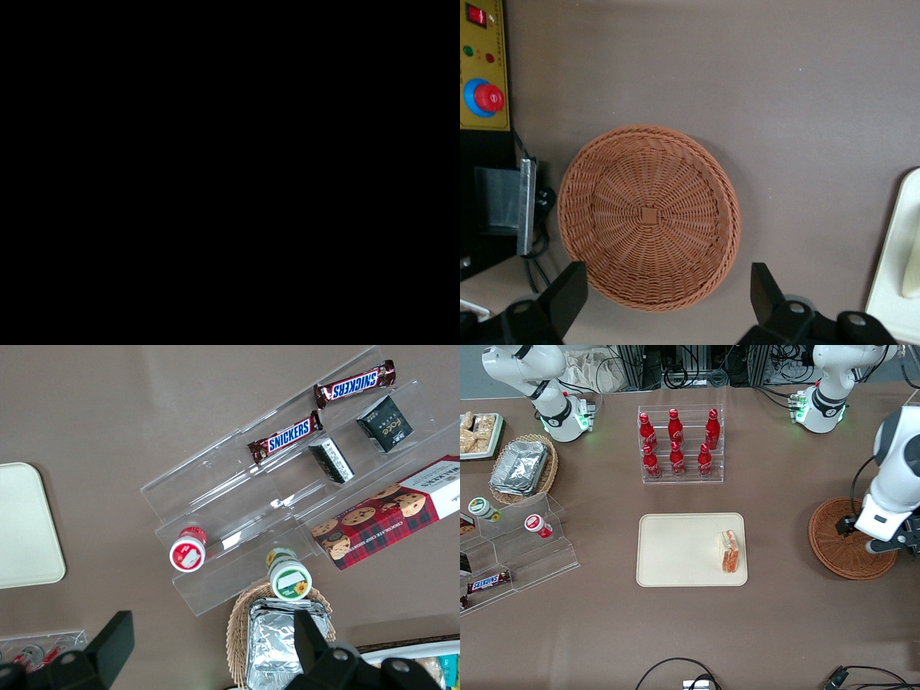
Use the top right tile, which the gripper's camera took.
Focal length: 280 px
Prompt: Distance-wise, which is closer to the fingertips: the round reddish-brown basket @ 648,215 or the tray @ 897,252?
Response: the round reddish-brown basket

